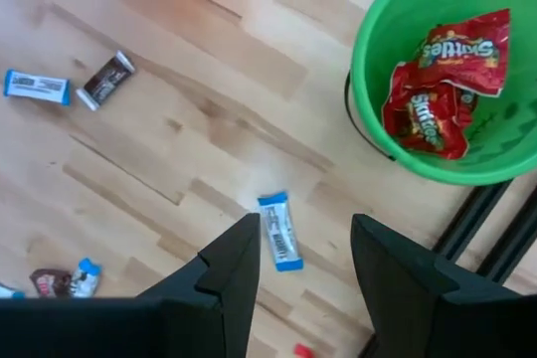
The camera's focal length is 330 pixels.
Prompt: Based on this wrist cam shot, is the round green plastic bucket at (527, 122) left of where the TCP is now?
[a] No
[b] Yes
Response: a

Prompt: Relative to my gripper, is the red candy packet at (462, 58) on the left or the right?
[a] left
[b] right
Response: b

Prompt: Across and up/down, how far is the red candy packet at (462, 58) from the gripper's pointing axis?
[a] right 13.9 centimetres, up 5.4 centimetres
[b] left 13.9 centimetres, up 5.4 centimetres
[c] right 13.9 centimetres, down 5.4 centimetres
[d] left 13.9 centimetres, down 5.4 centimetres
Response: a

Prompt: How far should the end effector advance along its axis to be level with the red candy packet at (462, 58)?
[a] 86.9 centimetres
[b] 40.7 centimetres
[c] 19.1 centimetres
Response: c

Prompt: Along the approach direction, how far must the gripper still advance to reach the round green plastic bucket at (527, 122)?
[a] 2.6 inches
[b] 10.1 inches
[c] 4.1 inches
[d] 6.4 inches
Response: d

